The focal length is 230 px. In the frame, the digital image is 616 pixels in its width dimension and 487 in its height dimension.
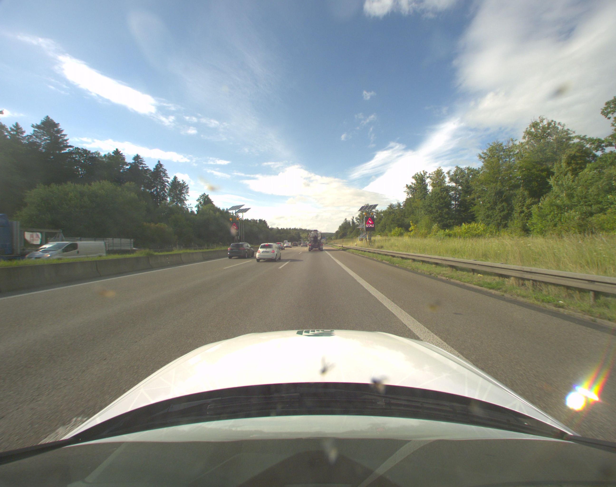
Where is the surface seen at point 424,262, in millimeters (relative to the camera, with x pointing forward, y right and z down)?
(12638, 6154, 1115)

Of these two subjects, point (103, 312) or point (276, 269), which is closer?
point (103, 312)

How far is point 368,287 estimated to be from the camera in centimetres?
755

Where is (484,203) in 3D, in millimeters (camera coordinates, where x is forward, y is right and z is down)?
(50642, 37826, -8449)

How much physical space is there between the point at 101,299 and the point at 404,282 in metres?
9.57

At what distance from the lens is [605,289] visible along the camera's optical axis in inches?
176

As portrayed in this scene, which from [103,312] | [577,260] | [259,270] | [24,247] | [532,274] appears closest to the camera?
[103,312]

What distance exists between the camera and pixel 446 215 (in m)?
60.4

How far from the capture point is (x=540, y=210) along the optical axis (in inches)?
1551

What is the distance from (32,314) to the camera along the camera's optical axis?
521cm

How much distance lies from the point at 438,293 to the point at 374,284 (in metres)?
2.01

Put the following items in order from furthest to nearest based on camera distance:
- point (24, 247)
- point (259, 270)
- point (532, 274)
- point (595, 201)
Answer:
point (595, 201), point (24, 247), point (259, 270), point (532, 274)

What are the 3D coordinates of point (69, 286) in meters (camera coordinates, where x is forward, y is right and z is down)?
(8.78, -9.24, 1.65)

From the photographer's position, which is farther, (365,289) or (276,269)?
(276,269)

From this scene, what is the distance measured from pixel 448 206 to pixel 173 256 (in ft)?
217

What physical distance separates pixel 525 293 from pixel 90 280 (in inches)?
624

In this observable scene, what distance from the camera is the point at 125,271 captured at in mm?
12673

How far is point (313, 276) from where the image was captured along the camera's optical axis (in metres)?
10.2

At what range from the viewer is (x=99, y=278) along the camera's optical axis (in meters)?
10.6

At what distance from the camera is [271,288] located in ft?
25.2

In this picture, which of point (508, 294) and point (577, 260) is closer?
point (508, 294)

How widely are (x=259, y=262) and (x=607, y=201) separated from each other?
4634 cm

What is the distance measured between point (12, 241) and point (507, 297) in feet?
96.6
